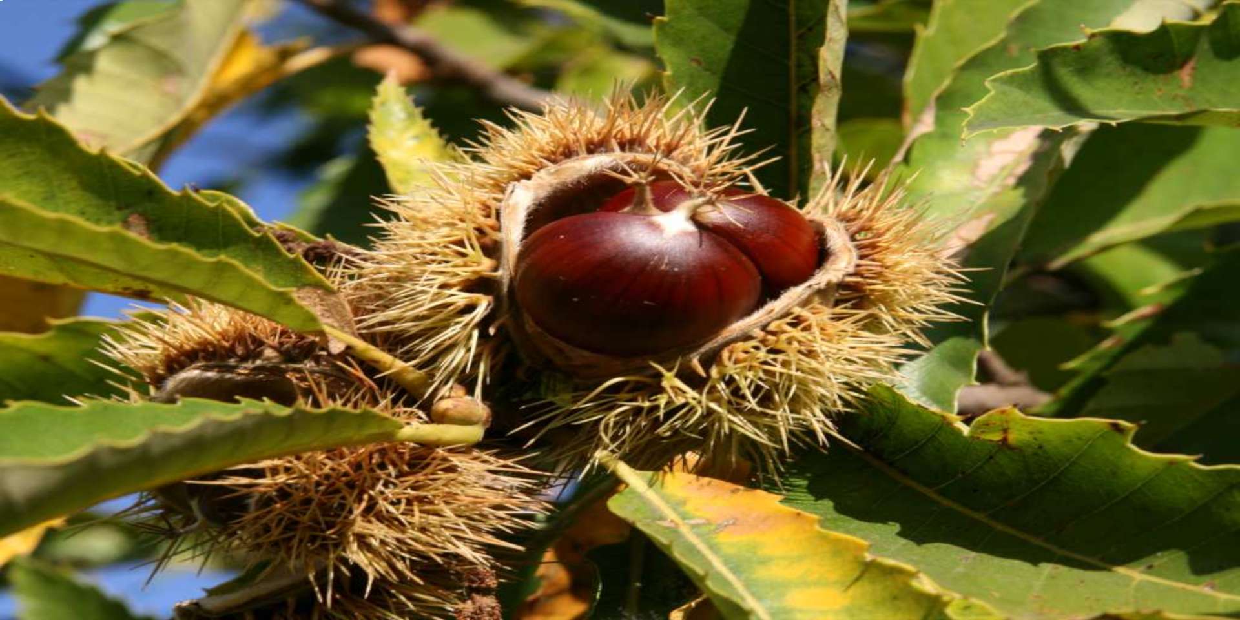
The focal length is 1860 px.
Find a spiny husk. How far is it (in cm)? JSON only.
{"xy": [673, 389], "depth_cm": 23.9}
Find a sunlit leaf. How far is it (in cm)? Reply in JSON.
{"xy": [405, 139], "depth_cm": 29.5}
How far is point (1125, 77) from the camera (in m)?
0.252
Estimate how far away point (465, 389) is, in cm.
25.0
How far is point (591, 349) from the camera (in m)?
0.242
